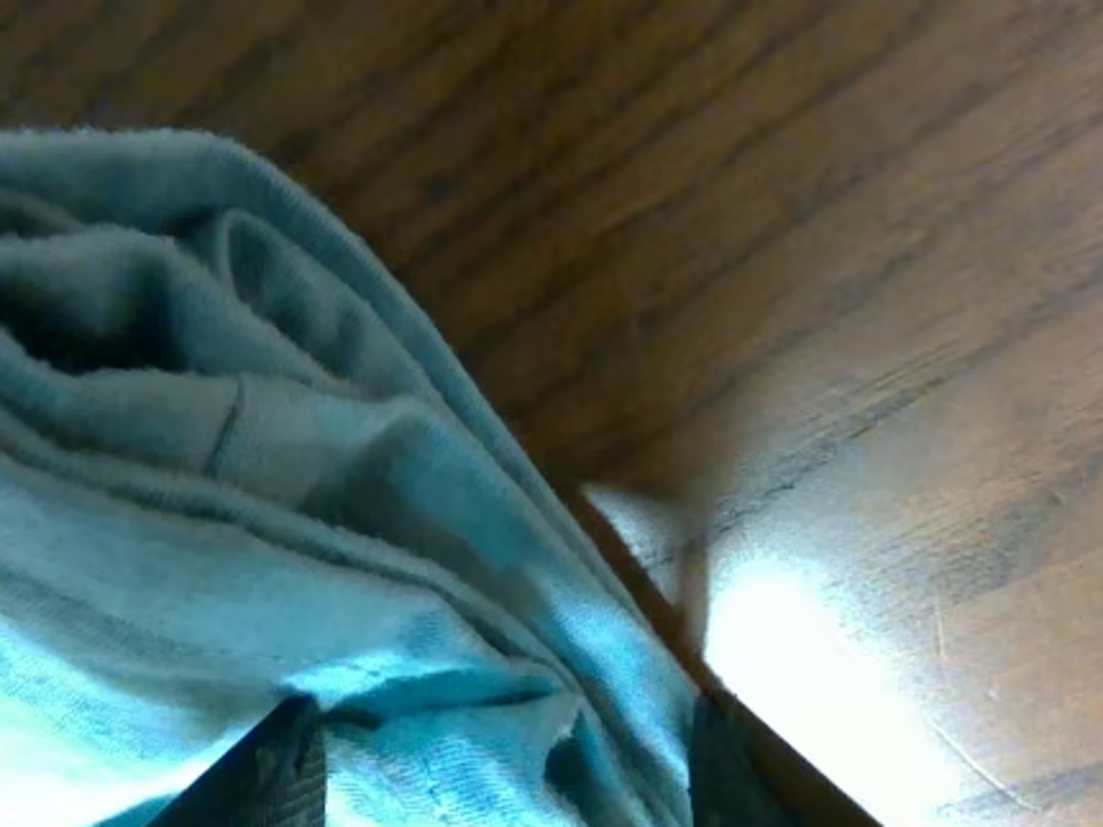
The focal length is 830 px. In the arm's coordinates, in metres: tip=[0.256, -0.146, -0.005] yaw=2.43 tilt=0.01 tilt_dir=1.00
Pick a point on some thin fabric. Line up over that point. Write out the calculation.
Thin fabric: at (119, 495)
Where the gripper would land: (500, 762)
Gap right in the image ≈ -0.033 m
Gap up in the image ≈ 0.039 m
Image right, in the arm's axes = (cos(yaw), sin(yaw)) = (cos(2.43), sin(2.43)) = (-0.757, 0.653)
Image up, in the arm's axes = (-sin(yaw), cos(yaw)) = (-0.653, -0.757)
Move = gap right · image right + gap up · image up = -0.033 · (-0.757, 0.653) + 0.039 · (-0.653, -0.757) = (0.000, -0.051) m
Target = tip + move = (0.256, -0.146) + (0.000, -0.051) = (0.256, -0.197) m
Length of the move = √(0.000² + (-0.051)²) = 0.051 m
Lined up before the move (within 0.02 m)? 0.051 ≥ 0.02, so no
